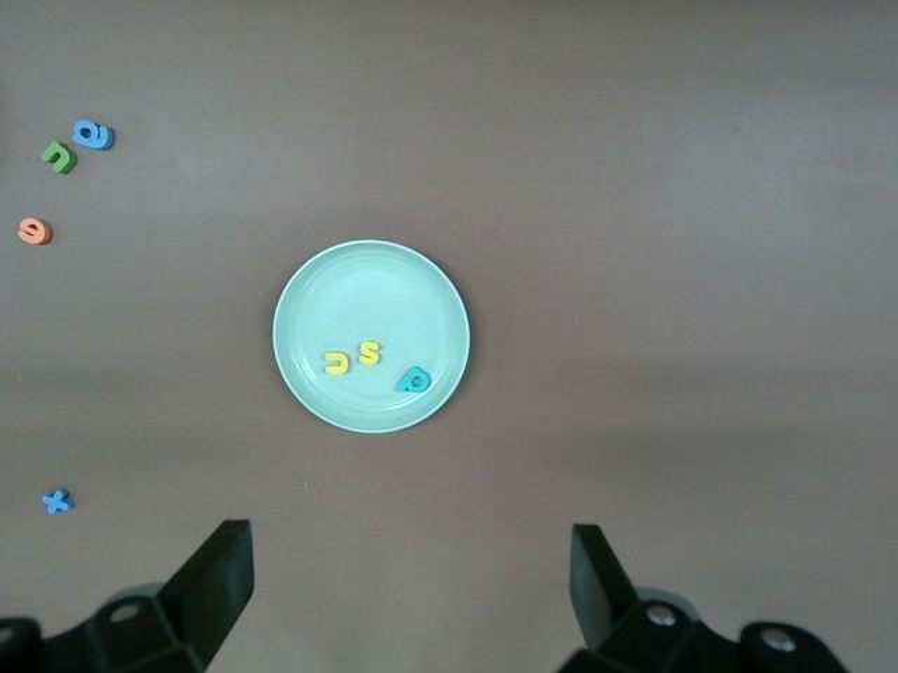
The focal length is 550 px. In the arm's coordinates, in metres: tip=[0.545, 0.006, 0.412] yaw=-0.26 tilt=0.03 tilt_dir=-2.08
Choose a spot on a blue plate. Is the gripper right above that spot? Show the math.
Blue plate: pixel (359, 293)
Where the gripper would land: (441, 338)
Offset right in the image ≈ -0.083 m
Offset up in the image ≈ 0.048 m
Image right, in the arm's axes = (cos(yaw), sin(yaw)) = (cos(-0.26), sin(-0.26)) = (0.966, -0.257)
Image up, in the arm's axes = (-sin(yaw), cos(yaw)) = (0.257, 0.966)
Move = offset right × image right + offset up × image up = -0.083 × (0.966, -0.257) + 0.048 × (0.257, 0.966) = (-0.068, 0.068) m
Target = tip + move = (0.545, 0.006) + (-0.068, 0.068) = (0.477, 0.074) m
Distance to move = √((-0.068)² + 0.068²) = 0.096 m
Lined up (within 0.02 m)? 0.096 ≥ 0.02, so no
